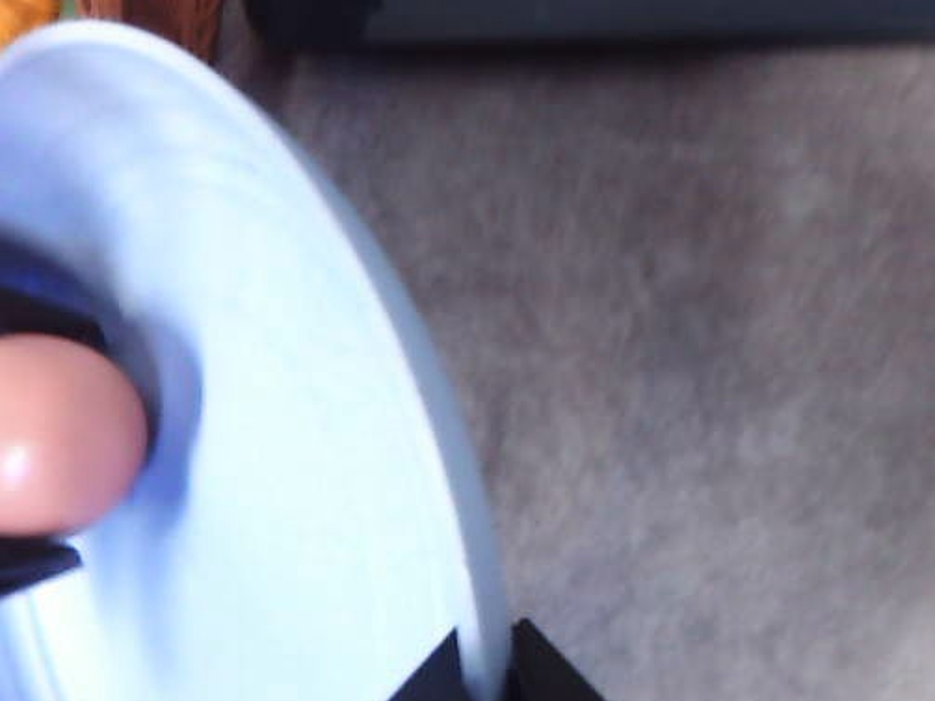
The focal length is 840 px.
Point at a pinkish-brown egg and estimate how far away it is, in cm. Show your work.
Position in the image: (19, 436)
Edge pixels: (16, 335), (16, 536)
Apparent size = 536 − 335 = 201 px
Actual size ≈ 3.9 cm
Distance = focal length × actual size / apparent size = 840 × 3.9 / 201 = 16.3 cm
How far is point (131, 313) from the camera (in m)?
0.177
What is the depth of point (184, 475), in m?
0.179
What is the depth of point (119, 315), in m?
0.180
